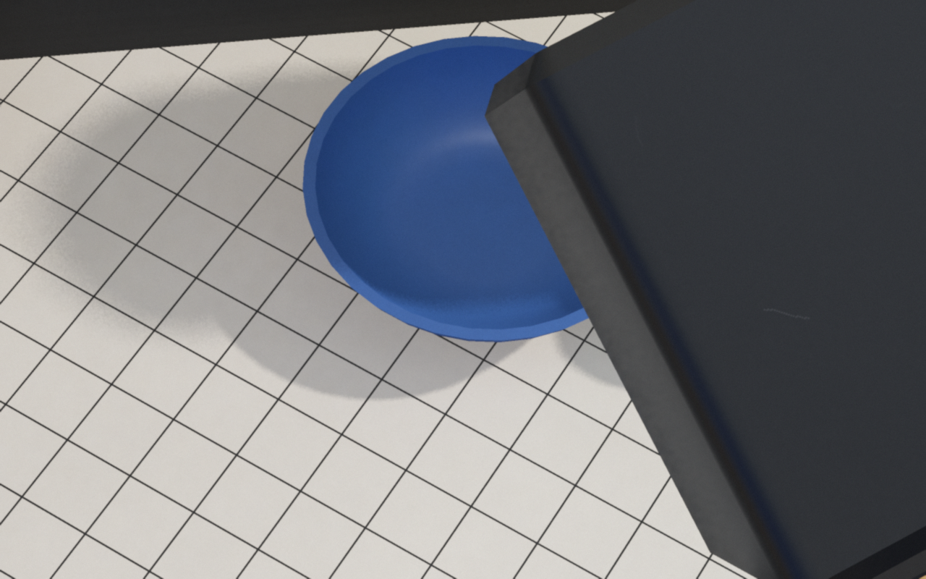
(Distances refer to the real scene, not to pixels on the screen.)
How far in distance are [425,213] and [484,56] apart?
0.139 feet

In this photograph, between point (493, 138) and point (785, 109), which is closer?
point (785, 109)

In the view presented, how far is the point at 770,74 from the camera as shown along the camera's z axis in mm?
243

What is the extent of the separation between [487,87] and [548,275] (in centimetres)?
5.3

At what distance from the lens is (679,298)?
0.796ft

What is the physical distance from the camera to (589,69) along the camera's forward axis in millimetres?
242

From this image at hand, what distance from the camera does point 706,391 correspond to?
0.244 meters

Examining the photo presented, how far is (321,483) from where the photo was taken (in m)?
0.589

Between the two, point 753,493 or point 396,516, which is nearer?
point 753,493

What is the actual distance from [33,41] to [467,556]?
0.580 feet

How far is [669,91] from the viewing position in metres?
0.243

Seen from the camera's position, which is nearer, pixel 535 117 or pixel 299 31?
pixel 535 117

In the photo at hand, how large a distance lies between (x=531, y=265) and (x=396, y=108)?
0.053 meters

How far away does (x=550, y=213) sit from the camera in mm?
271

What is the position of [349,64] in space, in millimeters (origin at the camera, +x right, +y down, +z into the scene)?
(-29, -58, 654)

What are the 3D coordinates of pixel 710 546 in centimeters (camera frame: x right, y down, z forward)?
(2.7, 2.8, 28.2)

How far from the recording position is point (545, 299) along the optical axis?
2.010 feet

